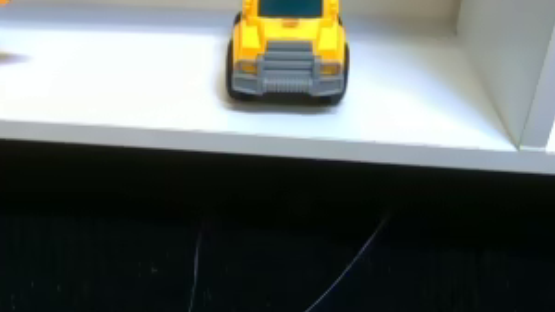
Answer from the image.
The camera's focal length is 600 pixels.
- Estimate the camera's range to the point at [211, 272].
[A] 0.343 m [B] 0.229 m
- A
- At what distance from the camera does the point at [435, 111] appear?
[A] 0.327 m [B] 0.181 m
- A
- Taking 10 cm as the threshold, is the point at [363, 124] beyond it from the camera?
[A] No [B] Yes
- B
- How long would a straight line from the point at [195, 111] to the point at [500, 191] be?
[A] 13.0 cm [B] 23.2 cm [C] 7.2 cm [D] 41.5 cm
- B
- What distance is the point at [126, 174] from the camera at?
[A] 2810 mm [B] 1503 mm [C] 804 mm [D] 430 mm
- D
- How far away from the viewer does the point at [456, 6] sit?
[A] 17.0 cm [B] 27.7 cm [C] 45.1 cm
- C
